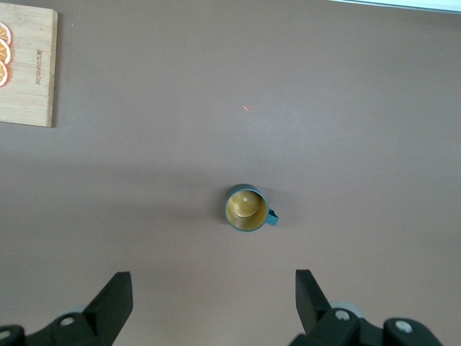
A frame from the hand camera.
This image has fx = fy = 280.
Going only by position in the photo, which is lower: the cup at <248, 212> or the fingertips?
The fingertips are lower in the photo.
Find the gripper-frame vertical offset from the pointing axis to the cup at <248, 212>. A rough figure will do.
It's 7 centimeters down in the gripper's frame.
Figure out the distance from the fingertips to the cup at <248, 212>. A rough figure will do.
44 centimeters, roughly.
